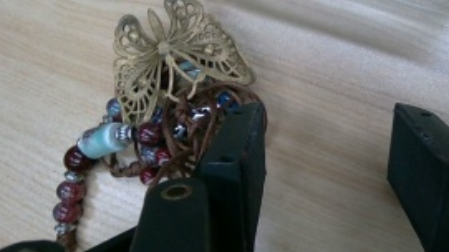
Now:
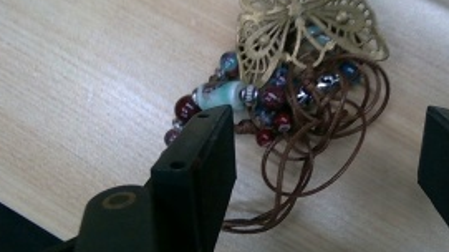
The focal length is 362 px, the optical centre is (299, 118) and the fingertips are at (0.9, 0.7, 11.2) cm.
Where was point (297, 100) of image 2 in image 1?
[173, 133]
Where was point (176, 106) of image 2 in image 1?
[65, 157]
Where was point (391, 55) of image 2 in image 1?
[268, 79]
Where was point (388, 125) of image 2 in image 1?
[277, 148]
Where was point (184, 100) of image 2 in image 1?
[72, 150]
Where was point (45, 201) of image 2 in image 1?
out of view
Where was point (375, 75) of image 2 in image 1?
[249, 99]
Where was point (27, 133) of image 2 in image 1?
out of view
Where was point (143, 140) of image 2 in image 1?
[41, 197]
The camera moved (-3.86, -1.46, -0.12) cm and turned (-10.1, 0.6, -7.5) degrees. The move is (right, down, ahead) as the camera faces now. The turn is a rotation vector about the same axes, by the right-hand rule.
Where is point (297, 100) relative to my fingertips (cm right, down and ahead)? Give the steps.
Match in image 1: (173, 133)
Lens distortion: small
With the camera's turn undone = (173, 133) rotated by (10.1, -0.6, 7.5) degrees = (170, 52)
Parallax in x = 170 - 297 = -127 px
Pixels from centre = 170 - 299 = -129 px
Depth = (focal length * move right - pixels from centre * move ahead) / parallax = (362 * (-3.86) - (-129) * (-0.12)) / (-127) = (-1397.32 - 15.48) / (-127) = -1412.8 / (-127) = 11.1 cm
Right of the camera = (x - centre x) * depth / focal length = (297 - 299) * 11.1 / 362 = -0.1 cm
Down from the camera = (y - centre y) * depth / focal length = (100 - 118) * 11.1 / 362 = -0.6 cm
From the fingertips = (right, down, depth) - fingertips = (-0.1, -0.6, 11.1) - (0.9, 0.7, 11.2) = (-1.0, -1.3, -0.1) cm
Is that point where the fingertips would close? maybe
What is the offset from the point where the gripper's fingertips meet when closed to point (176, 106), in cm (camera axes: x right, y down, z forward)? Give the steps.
Match in image 1: (65, 157)
Lens distortion: small
With the camera's turn undone = (65, 157) rotated by (10.1, -0.6, 7.5) degrees = (60, 62)
Parallax in x = 60 - 176 = -116 px
Pixels from centre = 60 - 299 = -239 px
Depth = (focal length * move right - pixels from centre * move ahead) / parallax = (362 * (-3.86) - (-239) * (-0.12)) / (-116) = (-1397.32 - 28.68) / (-116) = -1426 / (-116) = 12.3 cm
Right of the camera = (x - centre x) * depth / focal length = (176 - 299) * 12.3 / 362 = -4.2 cm
Down from the camera = (y - centre y) * depth / focal length = (106 - 118) * 12.3 / 362 = -0.4 cm
From the fingertips = (right, down, depth) - fingertips = (-4.2, -0.4, 12.3) - (0.9, 0.7, 11.2) = (-5.1, -1.1, 1.1) cm
Is that point where the fingertips would close? no
